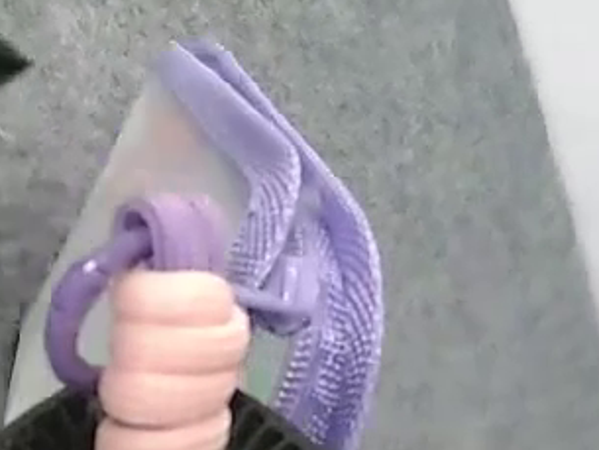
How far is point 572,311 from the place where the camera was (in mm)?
460

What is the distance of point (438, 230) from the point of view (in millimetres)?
420

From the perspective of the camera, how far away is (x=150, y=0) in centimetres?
35.3

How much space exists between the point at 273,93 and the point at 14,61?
23.5 cm

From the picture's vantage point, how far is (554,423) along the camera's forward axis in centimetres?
44.7

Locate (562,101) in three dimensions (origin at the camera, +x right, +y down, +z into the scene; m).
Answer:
(0.139, -0.066, 0.486)

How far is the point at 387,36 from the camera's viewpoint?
1.363 feet

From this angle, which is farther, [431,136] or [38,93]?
[431,136]

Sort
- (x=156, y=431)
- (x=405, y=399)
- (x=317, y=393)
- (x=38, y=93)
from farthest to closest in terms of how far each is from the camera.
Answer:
(x=405, y=399) → (x=38, y=93) → (x=317, y=393) → (x=156, y=431)

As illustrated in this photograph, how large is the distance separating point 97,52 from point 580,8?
0.863 feet

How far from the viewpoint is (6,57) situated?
0.482 feet

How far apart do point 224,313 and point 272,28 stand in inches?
11.48

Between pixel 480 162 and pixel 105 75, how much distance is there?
7.54 inches

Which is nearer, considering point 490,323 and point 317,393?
point 317,393

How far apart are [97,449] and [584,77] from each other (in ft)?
1.394

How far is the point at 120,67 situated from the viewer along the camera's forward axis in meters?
0.343

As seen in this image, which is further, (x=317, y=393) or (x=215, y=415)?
(x=317, y=393)

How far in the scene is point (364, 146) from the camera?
402 mm

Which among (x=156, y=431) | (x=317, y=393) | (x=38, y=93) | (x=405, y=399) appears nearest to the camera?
(x=156, y=431)

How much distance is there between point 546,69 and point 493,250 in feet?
0.373

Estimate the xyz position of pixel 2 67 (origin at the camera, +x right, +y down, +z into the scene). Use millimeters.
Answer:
(-50, -26, 145)

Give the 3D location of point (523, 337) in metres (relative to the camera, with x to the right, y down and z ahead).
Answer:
(0.109, 0.055, 0.442)

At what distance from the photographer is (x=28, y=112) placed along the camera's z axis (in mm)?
321
